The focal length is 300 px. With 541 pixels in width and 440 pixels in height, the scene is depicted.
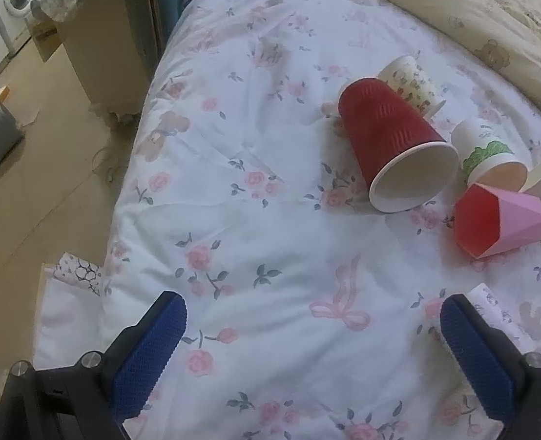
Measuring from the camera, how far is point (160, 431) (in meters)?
0.15

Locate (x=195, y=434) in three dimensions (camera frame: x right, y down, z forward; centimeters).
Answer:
(-5.5, 14.2, 15.8)

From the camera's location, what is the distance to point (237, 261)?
9.34 inches

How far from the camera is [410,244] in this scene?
0.814 ft

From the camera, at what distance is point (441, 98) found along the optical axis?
278 mm

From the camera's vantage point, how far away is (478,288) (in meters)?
0.18

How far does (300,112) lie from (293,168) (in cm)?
7.8

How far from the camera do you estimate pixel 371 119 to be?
9.35 inches

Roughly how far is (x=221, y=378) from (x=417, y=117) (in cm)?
25.6

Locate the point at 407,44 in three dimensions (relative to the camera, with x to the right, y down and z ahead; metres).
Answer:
(0.221, -0.295, 0.402)

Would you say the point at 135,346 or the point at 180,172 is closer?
the point at 135,346

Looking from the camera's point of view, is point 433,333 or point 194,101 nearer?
point 433,333

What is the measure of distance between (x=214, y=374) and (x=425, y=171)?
0.24 meters

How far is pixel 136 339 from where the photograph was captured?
0.08 m

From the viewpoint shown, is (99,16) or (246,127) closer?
(246,127)

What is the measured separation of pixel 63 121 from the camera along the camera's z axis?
0.99 meters

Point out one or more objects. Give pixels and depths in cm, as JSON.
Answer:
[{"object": "cream duvet", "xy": [530, 18], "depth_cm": 43.6}, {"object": "pink faceted cup", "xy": [499, 219], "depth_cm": 19.3}, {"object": "floral bed quilt", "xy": [262, 238], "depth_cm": 24.7}, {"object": "red cup", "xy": [396, 145], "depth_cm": 20.7}]

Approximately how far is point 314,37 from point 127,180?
1.098ft
